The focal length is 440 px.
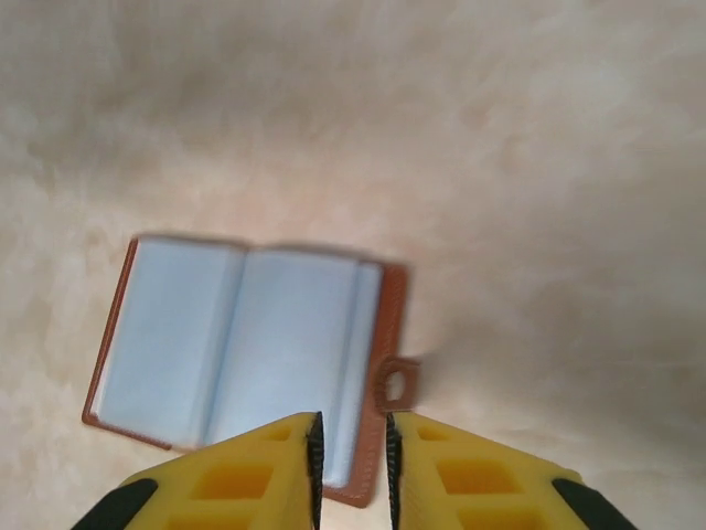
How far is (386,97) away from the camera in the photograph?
0.223 metres

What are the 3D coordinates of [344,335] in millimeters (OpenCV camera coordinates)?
(-4, 29, 191)

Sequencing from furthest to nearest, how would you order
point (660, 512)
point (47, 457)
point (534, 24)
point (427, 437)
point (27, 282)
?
1. point (27, 282)
2. point (47, 457)
3. point (534, 24)
4. point (660, 512)
5. point (427, 437)

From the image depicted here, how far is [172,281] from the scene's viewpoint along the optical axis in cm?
22.4

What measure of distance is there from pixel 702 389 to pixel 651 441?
0.027 m

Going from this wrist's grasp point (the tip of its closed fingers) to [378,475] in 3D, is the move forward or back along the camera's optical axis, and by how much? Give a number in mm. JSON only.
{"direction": "forward", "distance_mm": 88}

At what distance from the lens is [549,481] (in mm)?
63

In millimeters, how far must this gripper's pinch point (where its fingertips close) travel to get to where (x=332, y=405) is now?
95

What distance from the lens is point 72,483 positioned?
0.740ft

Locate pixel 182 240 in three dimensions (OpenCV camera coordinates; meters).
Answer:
(-0.094, -0.016, 0.239)

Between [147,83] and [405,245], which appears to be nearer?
[405,245]

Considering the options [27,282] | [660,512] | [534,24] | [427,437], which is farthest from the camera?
[27,282]

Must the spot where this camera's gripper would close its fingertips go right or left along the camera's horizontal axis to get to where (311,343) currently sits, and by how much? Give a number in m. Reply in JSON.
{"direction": "left", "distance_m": 0.019}

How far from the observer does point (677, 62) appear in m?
0.186

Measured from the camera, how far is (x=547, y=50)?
203mm

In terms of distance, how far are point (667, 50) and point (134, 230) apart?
0.283 m

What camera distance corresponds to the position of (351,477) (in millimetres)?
178

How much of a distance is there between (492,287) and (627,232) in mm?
58

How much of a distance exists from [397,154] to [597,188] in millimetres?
90

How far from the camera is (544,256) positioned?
18.4 cm

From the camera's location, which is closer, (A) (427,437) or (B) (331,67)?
(A) (427,437)

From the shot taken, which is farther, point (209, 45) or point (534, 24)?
point (209, 45)

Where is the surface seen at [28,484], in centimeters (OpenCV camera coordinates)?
(-17.6, 11.6, 23.3)

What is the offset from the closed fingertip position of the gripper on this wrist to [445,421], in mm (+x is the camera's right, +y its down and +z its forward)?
(38, 28, 88)

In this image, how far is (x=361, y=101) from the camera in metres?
0.227

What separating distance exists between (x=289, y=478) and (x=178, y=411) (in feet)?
0.528

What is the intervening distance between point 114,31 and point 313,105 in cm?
17.3
